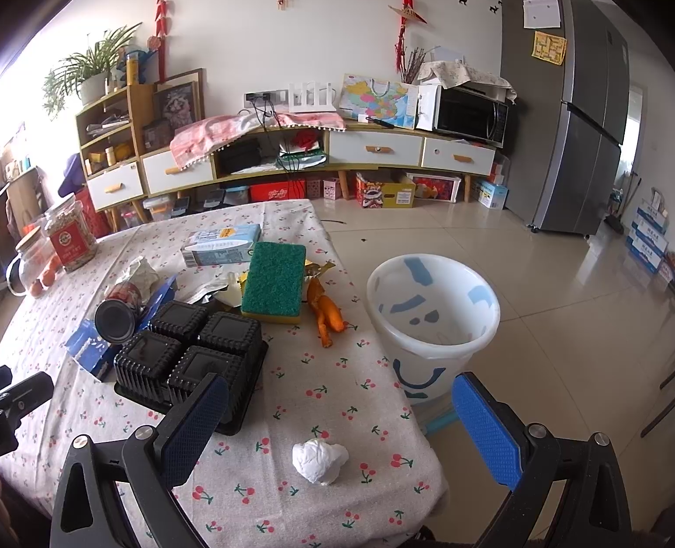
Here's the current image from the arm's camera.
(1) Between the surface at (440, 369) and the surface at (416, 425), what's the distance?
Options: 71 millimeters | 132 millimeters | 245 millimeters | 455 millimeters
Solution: 132 millimeters
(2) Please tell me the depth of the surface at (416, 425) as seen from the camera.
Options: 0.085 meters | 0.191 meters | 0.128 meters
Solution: 0.191 meters
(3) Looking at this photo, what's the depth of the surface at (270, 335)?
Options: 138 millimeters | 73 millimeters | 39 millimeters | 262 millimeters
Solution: 262 millimeters
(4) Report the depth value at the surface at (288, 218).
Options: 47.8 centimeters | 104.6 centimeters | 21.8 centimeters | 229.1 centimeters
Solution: 47.8 centimeters
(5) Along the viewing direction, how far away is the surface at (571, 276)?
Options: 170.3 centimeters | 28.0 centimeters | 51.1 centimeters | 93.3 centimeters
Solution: 93.3 centimeters
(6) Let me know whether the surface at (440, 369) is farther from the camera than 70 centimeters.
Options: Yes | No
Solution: No
